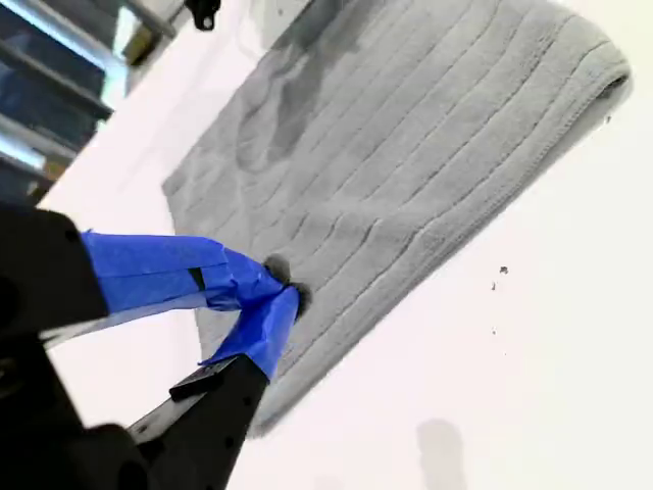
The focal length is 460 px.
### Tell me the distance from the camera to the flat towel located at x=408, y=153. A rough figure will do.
24 cm.

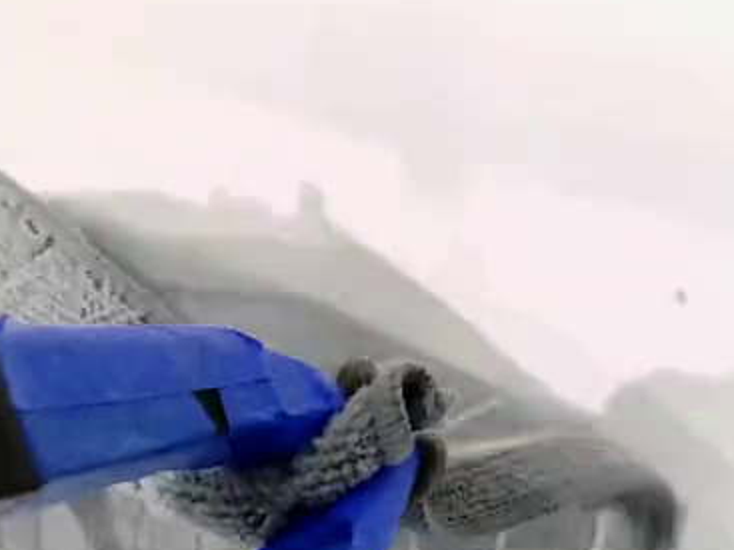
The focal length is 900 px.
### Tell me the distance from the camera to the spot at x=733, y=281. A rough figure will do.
16 cm.

